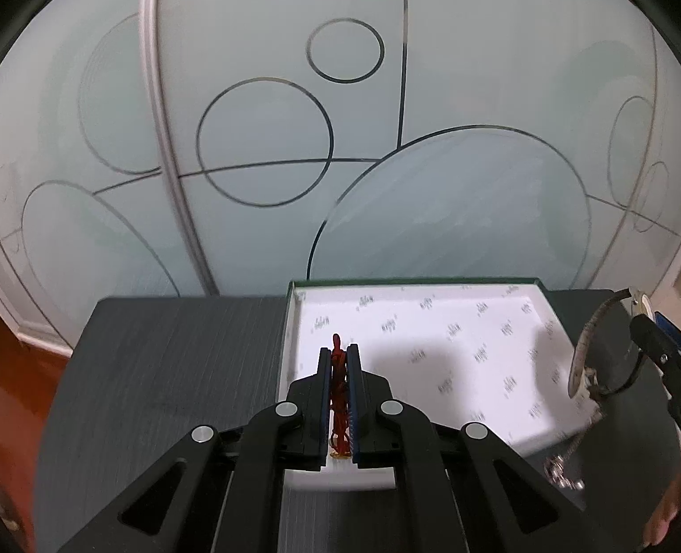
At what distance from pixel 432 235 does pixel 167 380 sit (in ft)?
1.168

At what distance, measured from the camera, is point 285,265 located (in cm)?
36.2

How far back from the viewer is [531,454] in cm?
16.8

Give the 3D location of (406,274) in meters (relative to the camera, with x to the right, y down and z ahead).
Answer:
(0.092, -0.003, 0.373)

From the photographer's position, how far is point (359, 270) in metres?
0.369

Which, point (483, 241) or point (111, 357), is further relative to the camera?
point (483, 241)

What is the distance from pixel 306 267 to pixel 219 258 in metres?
0.124

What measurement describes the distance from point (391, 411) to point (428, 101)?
0.276 meters

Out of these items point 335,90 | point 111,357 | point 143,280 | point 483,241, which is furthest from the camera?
point 143,280

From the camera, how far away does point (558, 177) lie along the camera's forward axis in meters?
0.263

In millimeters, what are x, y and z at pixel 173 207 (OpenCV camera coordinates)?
(-211, -90, 292)

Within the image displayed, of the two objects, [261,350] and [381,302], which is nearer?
[261,350]

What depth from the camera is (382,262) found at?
0.360 meters

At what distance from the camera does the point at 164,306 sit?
0.309 metres

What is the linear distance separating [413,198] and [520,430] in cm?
27.7

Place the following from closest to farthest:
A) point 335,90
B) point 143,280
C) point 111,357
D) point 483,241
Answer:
1. point 335,90
2. point 111,357
3. point 483,241
4. point 143,280

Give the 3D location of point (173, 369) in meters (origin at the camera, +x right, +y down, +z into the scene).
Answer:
(-0.180, 0.099, 0.242)

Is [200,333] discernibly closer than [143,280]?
Yes

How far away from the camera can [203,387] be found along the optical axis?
0.756 feet

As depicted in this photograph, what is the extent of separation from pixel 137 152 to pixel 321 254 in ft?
0.913

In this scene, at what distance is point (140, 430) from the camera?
0.601 ft

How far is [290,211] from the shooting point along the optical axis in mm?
310

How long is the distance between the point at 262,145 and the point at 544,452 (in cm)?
42.5
